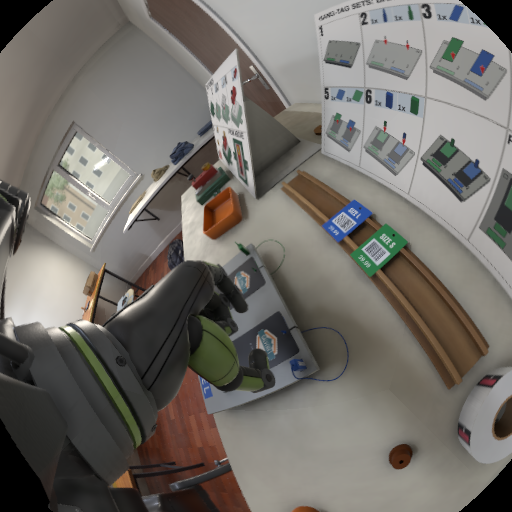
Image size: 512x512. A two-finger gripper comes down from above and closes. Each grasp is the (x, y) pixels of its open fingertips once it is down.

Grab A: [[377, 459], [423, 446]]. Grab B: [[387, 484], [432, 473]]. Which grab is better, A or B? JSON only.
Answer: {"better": "A", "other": "misses"}

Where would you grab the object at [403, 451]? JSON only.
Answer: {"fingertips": [[378, 460], [422, 445]]}

